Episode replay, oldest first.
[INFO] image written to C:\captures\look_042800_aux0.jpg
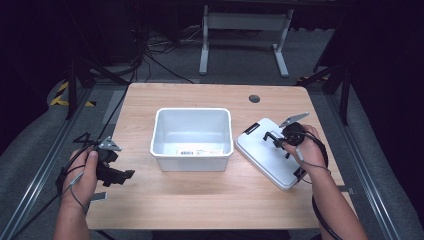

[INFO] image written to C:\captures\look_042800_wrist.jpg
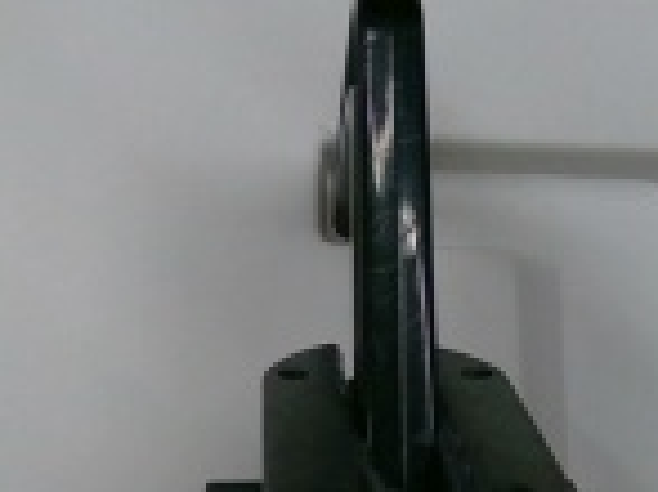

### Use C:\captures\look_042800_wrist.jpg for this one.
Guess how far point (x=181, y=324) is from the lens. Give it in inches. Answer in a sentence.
The photo places point (x=181, y=324) at a depth of 5.3 inches.

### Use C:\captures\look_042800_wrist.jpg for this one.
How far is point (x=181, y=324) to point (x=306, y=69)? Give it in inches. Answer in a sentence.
Point (x=306, y=69) lies at a distance from point (x=181, y=324) of about 1.7 inches.

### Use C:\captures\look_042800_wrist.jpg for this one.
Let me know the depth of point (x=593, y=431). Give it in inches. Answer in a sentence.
The camera depth at point (x=593, y=431) is 5.5 inches.

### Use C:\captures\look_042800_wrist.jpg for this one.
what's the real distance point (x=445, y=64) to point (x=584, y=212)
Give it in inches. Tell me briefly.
Straight-line distance, point (x=445, y=64) to point (x=584, y=212): 1.2 inches.

